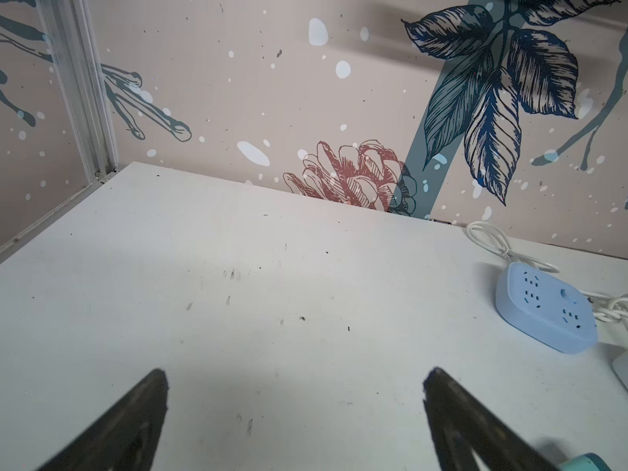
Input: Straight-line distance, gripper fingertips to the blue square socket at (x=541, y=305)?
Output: 39.5 cm
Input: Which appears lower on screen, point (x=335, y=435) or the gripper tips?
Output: point (x=335, y=435)
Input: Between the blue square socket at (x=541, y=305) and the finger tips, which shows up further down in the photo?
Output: the finger tips
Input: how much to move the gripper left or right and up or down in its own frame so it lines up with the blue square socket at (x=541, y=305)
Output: 31.5 cm to the right and 14.2 cm down
